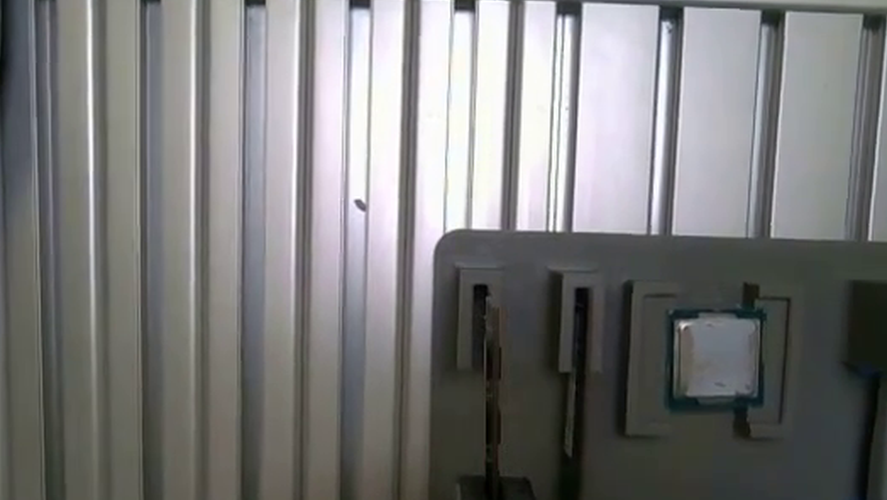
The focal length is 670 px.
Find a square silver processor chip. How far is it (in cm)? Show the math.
Position in the image: (718, 344)
Endpoints: (715, 401), (718, 314)
Size in pixels = sqrt((718 - 715)^2 + (401 - 314)^2) = 87 px
Physical size: about 3.2 cm
Distance from the camera = focal length * physical size / size in pixels = 670 * 3.2 / 87 = 24.6 cm
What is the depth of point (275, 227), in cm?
26.0
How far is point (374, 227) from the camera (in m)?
0.26
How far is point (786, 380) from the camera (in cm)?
24.7
